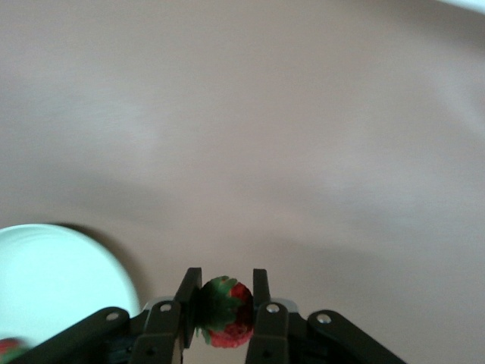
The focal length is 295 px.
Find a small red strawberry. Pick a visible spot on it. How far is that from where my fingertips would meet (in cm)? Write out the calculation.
Where the fingertips would meet: pixel (226, 296), depth ≈ 16.4 cm
Small red strawberry: pixel (225, 318), depth ≈ 13.2 cm
Ahead = object depth − fingertip depth = 13.2 − 16.4 = -3.2 cm
Right of the fingertips ≈ 0.2 cm
Down from the fingertips ≈ -0.2 cm
Straight-line distance = √(ahead² + right² + down²) = √((-3.2)² + 0.2² + (-0.2)²) = 3.2 cm
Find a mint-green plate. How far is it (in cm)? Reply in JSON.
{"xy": [54, 280], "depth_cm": 31.9}
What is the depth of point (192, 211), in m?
0.32
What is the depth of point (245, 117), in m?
0.32
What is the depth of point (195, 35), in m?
0.31
